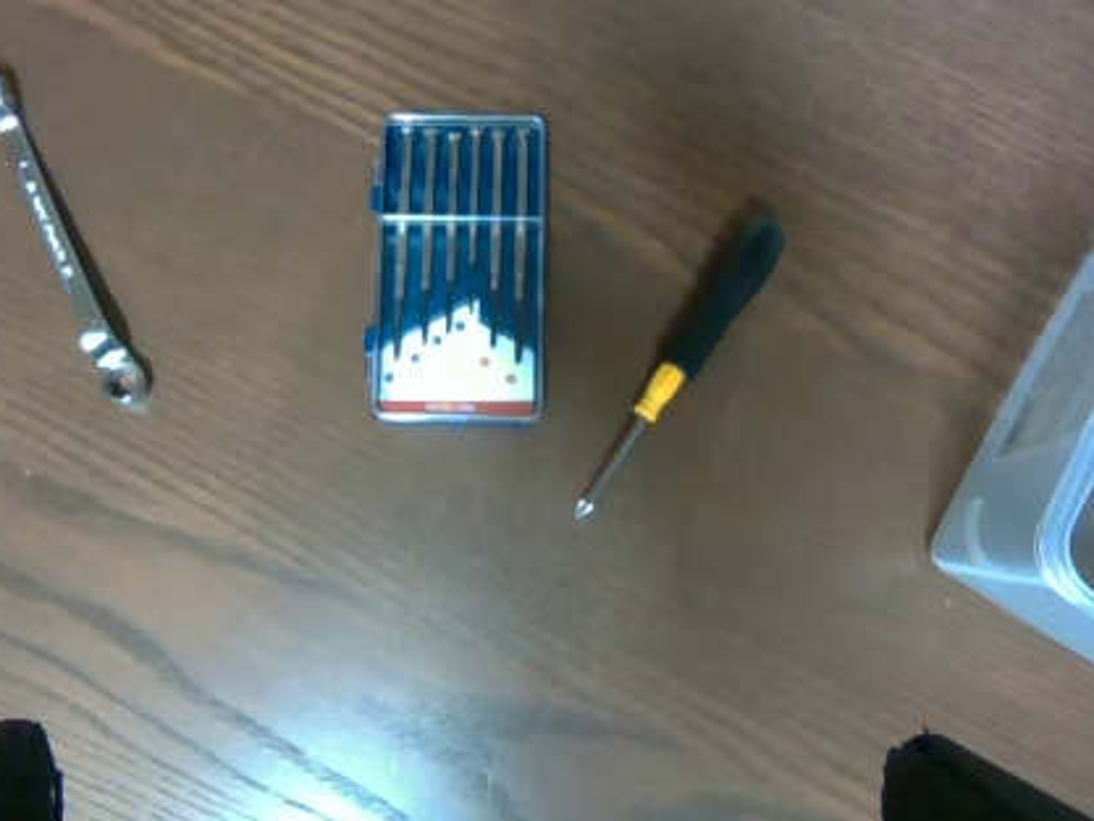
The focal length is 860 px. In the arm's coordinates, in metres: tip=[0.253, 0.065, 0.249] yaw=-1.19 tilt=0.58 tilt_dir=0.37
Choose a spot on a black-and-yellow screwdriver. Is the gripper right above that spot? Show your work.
Black-and-yellow screwdriver: at (743, 266)
Where the gripper would land: (467, 630)
Error right in the image: about 0.118 m
Error up in the image: about 0.155 m
Image right, in the arm's axes = (cos(yaw), sin(yaw)) = (cos(-1.19), sin(-1.19)) = (0.372, -0.928)
Image up, in the arm's axes = (-sin(yaw), cos(yaw)) = (0.928, 0.372)
Move = error right * image right + error up * image up = 0.118 * (0.372, -0.928) + 0.155 * (0.928, 0.372) = (0.188, -0.052) m
New position = tip + move = (0.253, 0.065) + (0.188, -0.052) = (0.441, 0.013) m
Length of the move = sqrt(0.188^2 + (-0.052)^2) = 0.195 m
Lined up (within 0.02 m)? 0.195 >= 0.02, so no
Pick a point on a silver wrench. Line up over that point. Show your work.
Silver wrench: at (127, 384)
Where the gripper would land: (467, 630)
Error right in the image: about -0.146 m
Error up in the image: about 0.103 m
Image right, in the arm's axes = (cos(yaw), sin(yaw)) = (cos(-1.19), sin(-1.19)) = (0.372, -0.928)
Image up, in the arm's axes = (-sin(yaw), cos(yaw)) = (0.928, 0.372)
Move = error right * image right + error up * image up = -0.146 * (0.372, -0.928) + 0.103 * (0.928, 0.372) = (0.041, 0.174) m
New position = tip + move = (0.253, 0.065) + (0.041, 0.174) = (0.294, 0.239) m
Length of the move = sqrt(0.041^2 + 0.174^2) = 0.179 m
Lined up to begin with (within 0.02 m)? 0.179 >= 0.02, so no
